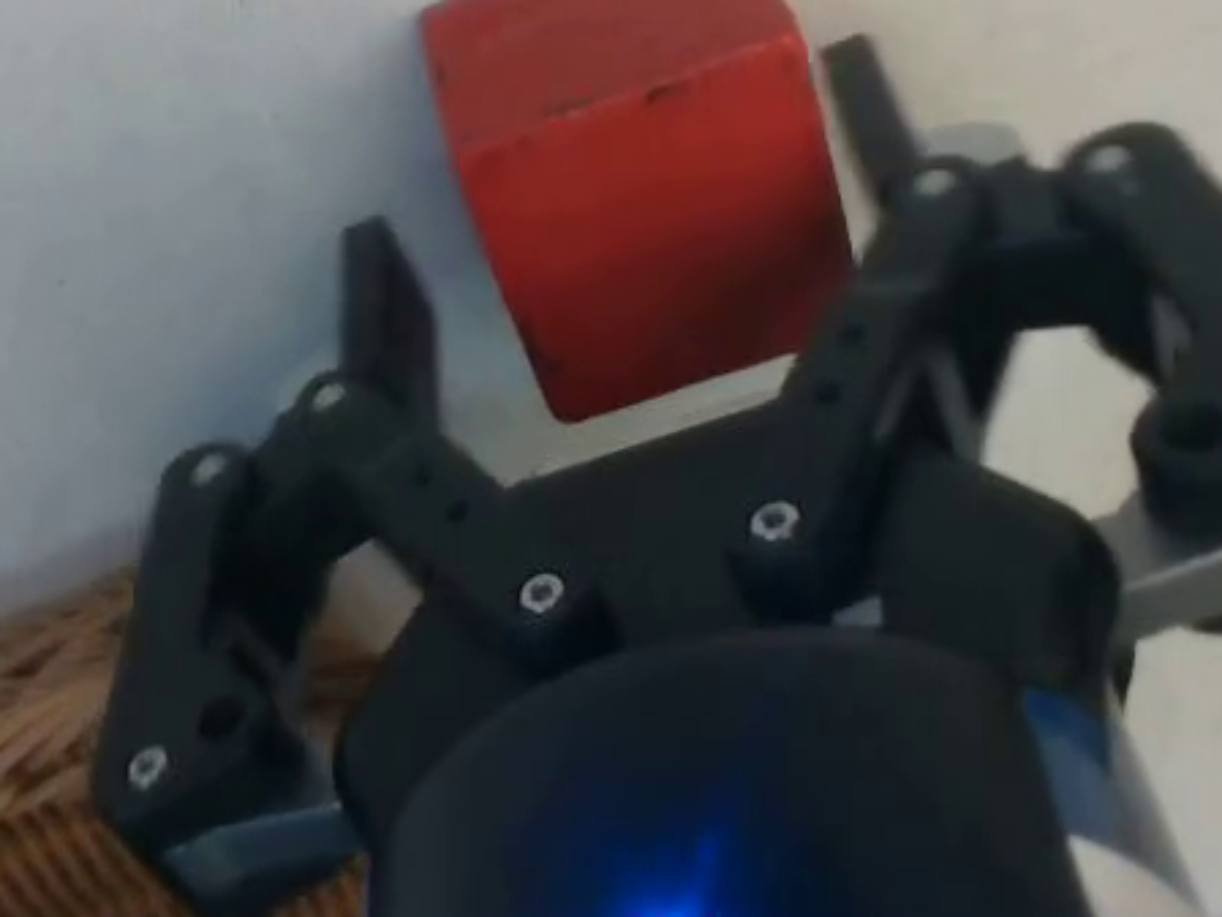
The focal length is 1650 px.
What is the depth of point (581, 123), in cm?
21.8
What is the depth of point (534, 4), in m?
0.25
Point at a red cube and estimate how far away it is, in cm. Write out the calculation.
Location: (630, 118)
Edges: (478, 225), (813, 103)
Span in pixels = sqrt((813 - 478)^2 + (225 - 103)^2) = 357 px
Real span: about 4.7 cm
Depth = focal length * real span / span in pixels = 1650 * 4.7 / 357 = 21.7 cm
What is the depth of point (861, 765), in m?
0.11
